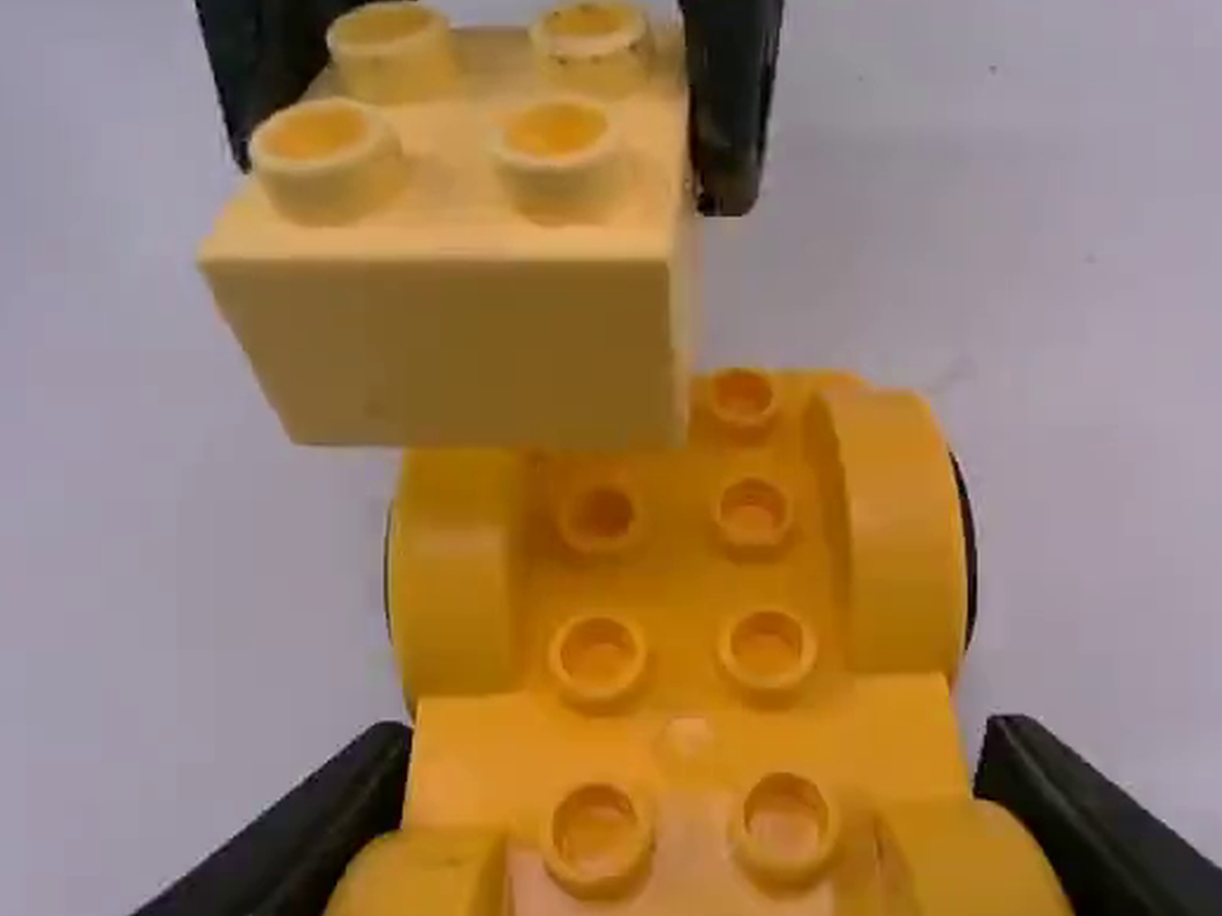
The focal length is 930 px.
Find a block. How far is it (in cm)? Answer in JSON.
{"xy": [446, 264], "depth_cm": 6.0}
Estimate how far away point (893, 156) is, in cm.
18.4
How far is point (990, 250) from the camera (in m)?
0.17
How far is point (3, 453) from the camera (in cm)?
13.6
